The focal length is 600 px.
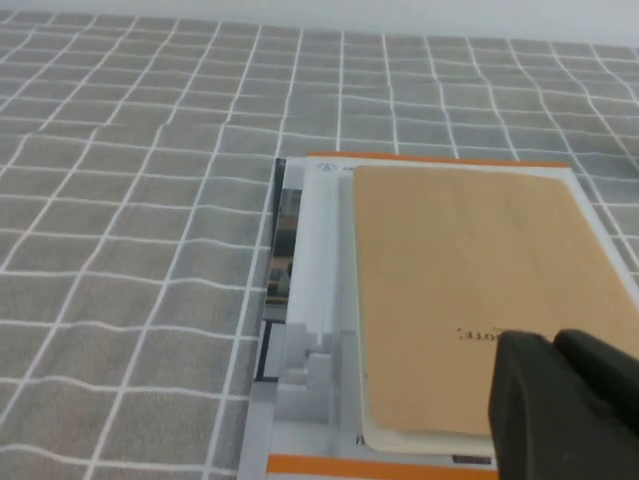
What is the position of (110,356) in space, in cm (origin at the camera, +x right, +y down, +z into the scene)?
(-10.3, 5.5, 30.9)

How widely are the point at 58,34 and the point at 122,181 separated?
31.9 cm

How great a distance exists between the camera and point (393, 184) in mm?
389

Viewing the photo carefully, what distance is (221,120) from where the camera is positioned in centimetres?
51.6

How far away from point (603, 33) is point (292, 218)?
1.688 ft

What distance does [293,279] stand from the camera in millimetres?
335

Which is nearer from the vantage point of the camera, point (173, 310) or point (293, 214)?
point (173, 310)

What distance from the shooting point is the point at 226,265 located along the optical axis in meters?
0.368

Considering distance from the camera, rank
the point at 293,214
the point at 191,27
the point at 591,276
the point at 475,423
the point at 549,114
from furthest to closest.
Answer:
the point at 191,27 → the point at 549,114 → the point at 293,214 → the point at 591,276 → the point at 475,423

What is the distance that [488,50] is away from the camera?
0.664m

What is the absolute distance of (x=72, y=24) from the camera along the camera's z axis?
0.686 m

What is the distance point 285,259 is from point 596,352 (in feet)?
0.892

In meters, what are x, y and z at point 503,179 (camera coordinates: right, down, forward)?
(0.125, -0.045, 0.398)

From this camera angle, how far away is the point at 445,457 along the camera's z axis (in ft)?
0.803

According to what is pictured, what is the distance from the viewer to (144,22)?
2.292ft

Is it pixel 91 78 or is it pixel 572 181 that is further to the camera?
pixel 91 78

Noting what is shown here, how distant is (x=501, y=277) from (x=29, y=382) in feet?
0.796

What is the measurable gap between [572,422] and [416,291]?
0.758 ft

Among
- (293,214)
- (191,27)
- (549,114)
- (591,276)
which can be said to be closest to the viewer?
(591,276)

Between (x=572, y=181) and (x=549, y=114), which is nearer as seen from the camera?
(x=572, y=181)

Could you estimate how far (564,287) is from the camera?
316mm

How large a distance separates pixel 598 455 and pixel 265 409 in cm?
22.4

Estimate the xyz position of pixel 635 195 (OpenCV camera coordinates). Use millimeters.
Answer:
(236, -38, 447)
